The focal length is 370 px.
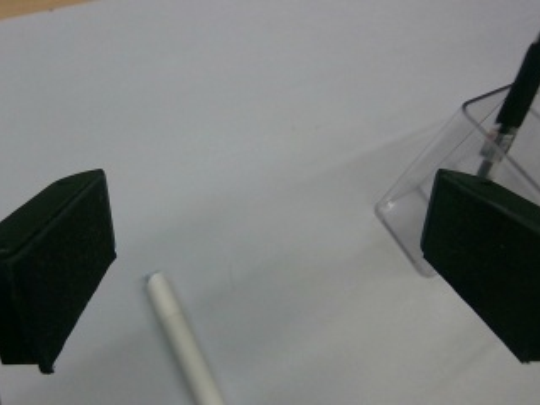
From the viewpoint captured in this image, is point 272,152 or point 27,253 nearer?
point 27,253

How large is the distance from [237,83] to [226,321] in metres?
0.193

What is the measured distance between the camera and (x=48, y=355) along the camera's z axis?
0.219 ft

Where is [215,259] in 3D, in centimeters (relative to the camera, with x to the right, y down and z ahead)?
(-3.5, 3.6, 23.0)

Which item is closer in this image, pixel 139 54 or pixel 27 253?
pixel 27 253

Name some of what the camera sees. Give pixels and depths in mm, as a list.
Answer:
- holder [512,161]: 166 mm
- white pen [184,343]: 195 mm

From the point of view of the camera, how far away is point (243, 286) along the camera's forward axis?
8.84 inches

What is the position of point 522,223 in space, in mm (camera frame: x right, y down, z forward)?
(49, 4, 74)

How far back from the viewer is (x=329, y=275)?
23.7 centimetres

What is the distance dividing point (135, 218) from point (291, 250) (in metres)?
0.104

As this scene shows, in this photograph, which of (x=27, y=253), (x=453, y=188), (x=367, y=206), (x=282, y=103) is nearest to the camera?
(x=27, y=253)

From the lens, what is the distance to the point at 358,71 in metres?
0.335

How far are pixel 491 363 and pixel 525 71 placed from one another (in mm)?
165

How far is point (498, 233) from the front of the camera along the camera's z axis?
0.080 m

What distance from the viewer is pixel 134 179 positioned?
0.247m

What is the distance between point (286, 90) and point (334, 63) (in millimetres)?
61

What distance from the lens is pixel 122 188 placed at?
0.243 metres

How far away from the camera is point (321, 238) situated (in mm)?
248
